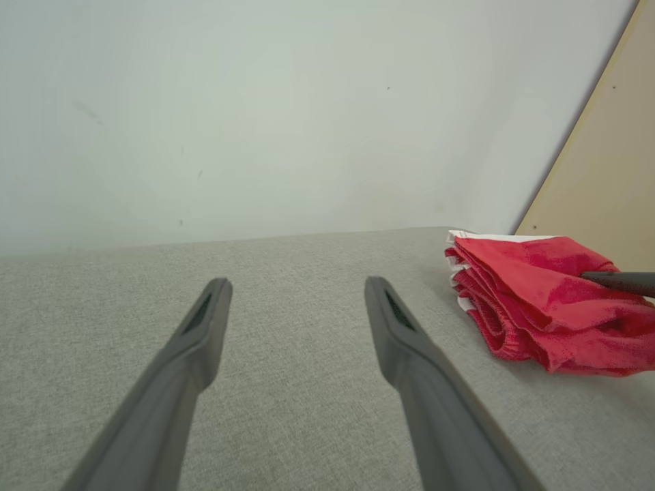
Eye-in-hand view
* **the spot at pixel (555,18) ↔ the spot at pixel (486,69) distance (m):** 0.27
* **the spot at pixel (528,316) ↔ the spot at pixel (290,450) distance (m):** 0.21
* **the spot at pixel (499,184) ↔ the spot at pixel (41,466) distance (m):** 1.27
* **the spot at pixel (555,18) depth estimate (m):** 0.90
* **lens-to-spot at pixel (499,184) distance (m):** 1.16
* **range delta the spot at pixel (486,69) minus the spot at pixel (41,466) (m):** 0.72
